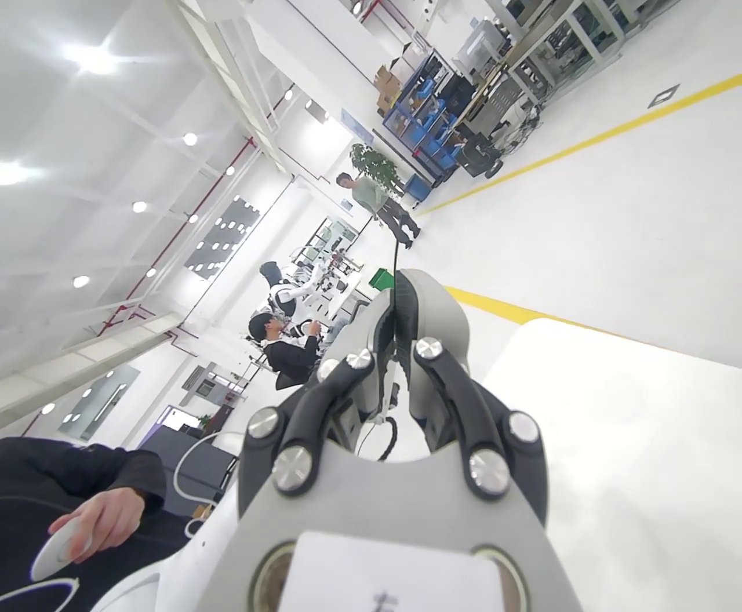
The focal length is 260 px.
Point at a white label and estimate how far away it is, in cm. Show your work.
Location: (395, 580)
Edge pixels: (289, 572), (501, 572)
Span in the image = 501 - 289 = 212 px
Actual span ≈ 3.7 cm
Depth = focal length · actual span / span in the image = 260 · 3.7 / 212 = 4.5 cm
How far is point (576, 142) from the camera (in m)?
2.109
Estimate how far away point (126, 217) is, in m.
4.675
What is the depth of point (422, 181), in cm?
513.6
